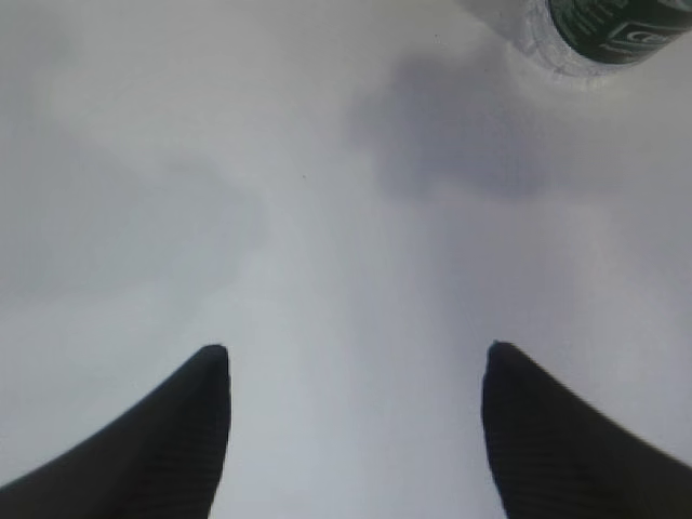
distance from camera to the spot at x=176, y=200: 24.8 centimetres
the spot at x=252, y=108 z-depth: 24.8 centimetres
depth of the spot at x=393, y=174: 24.7 centimetres
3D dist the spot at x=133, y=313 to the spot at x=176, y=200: 5.6 centimetres
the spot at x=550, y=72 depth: 24.6 centimetres
